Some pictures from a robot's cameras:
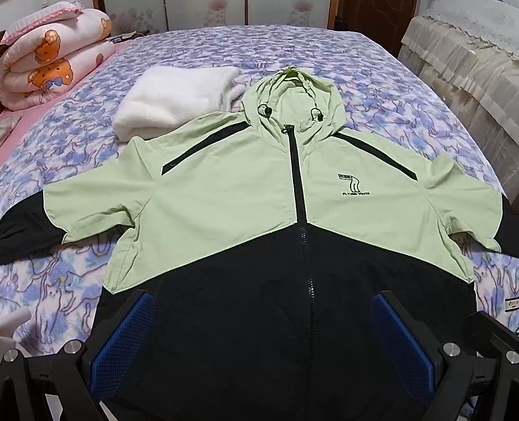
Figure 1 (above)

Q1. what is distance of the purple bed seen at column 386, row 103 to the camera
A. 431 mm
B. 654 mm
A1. B

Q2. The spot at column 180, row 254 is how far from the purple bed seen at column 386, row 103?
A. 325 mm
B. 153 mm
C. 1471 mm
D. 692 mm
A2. D

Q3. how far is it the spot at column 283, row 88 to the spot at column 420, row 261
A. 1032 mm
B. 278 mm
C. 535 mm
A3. C

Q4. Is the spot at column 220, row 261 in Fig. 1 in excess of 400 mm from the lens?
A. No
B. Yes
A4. A

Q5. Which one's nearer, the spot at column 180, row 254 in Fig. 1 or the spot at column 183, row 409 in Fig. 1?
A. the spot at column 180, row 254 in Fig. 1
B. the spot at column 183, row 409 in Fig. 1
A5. B

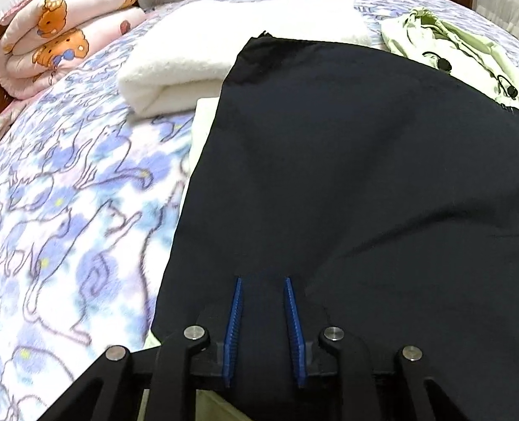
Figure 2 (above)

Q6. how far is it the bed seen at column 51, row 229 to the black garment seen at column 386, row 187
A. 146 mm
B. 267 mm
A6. B

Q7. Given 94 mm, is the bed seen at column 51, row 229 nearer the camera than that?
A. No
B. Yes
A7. A

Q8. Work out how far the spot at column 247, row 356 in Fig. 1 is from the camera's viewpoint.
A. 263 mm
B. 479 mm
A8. A

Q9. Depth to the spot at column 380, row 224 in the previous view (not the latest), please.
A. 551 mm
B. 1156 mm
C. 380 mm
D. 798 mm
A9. C

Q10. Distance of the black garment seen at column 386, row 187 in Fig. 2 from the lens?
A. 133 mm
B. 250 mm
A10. A

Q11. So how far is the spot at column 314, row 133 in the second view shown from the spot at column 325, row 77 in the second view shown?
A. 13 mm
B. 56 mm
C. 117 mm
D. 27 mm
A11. B

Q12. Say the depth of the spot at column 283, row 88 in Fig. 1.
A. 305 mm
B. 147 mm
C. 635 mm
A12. C

